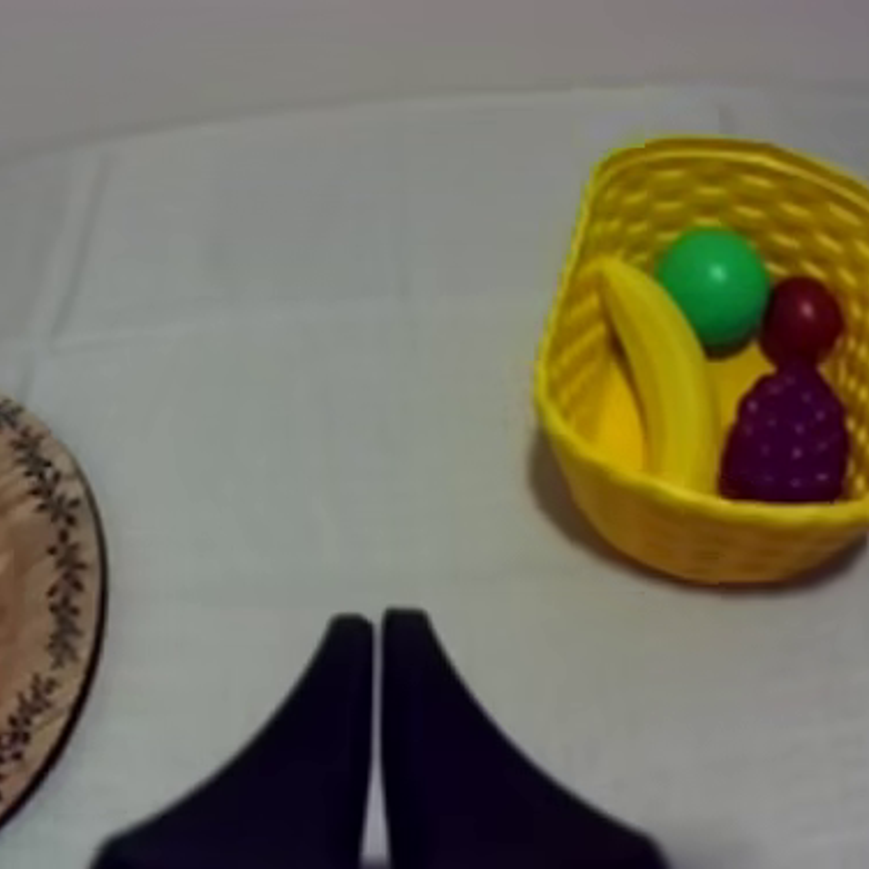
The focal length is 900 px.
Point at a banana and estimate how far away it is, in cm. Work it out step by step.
Position in the image: (669, 366)
Edge pixels: (633, 382), (703, 358)
Apparent size = sqrt((703 - 633)^2 + (382 - 358)^2) = 74 px
Actual size ≈ 3.8 cm
Distance = focal length * actual size / apparent size = 900 * 3.8 / 74 = 46.2 cm
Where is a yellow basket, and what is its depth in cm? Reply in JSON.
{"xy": [830, 234], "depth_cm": 45.1}
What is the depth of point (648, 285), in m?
0.44
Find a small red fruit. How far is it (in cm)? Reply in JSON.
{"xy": [803, 317], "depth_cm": 45.6}
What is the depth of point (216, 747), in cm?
39.4
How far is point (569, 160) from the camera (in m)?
0.58
